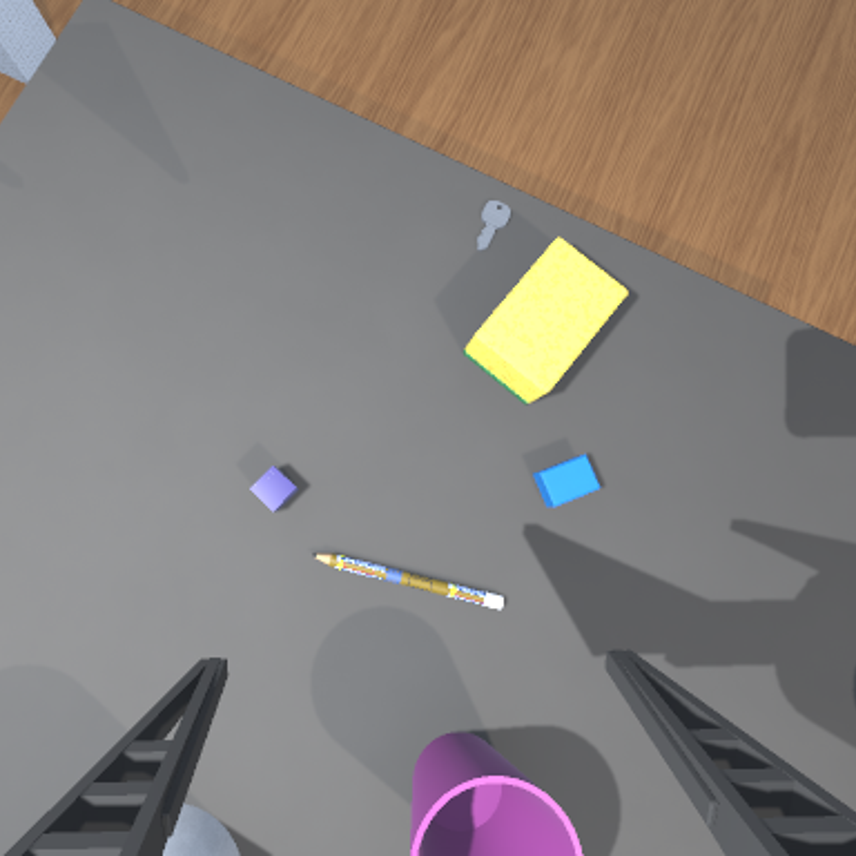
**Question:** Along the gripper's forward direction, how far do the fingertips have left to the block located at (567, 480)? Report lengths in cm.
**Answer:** about 22.7 cm

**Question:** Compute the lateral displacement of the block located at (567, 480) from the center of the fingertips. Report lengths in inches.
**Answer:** right by 4.6 in

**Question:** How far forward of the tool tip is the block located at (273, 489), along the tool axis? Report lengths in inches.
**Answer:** about 8.5 in

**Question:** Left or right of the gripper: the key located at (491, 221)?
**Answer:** right

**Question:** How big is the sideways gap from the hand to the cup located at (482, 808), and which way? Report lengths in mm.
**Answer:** right by 59 mm

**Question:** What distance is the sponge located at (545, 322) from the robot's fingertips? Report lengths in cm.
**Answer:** about 26.7 cm

